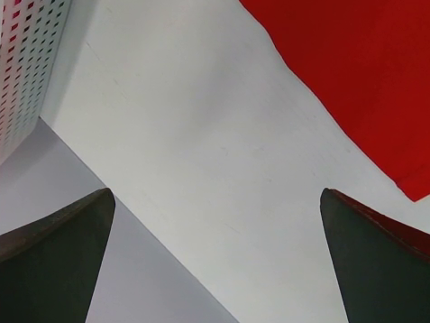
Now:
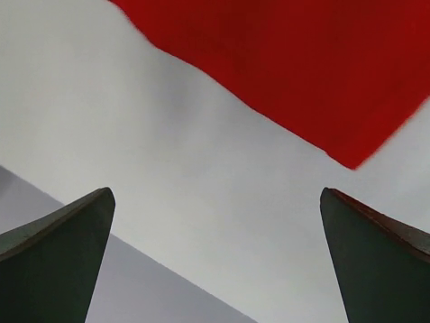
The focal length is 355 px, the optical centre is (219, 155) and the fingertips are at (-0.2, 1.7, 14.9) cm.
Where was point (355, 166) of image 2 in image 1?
[416, 199]
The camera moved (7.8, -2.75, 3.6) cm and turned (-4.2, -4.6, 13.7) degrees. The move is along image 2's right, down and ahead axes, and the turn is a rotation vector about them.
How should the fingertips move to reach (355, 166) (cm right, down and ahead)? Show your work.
Same point in image 1: (416, 199)
Lens distortion: small
With the camera's turn undone = (416, 199) rotated by (4.2, 4.6, -13.7) degrees = (457, 121)
Shift in x = 457 - 355 = 102 px
Pixels from centre = 457 - 219 = 238 px
Depth = (focal length * move right - pixels from centre * move ahead) / shift = (355 * 7.8 - 238 * 3.6) / 102 = (2769 - 856.8) / 102 = 1912.2 / 102 = 18.7 cm
Right of the camera = (x - centre x) * depth / focal length = (355 - 219) * 18.7 / 355 = 7.2 cm
Down from the camera = (y - centre y) * depth / focal length = (166 - 155) * 18.7 / 355 = 0.6 cm
Offset = (right, down, depth) - fingertips = (7.2, 0.6, 18.7) - (-0.2, 1.7, 14.9) = (7.4, -1.1, 3.8) cm
Would closing now pinch that exact spot? no
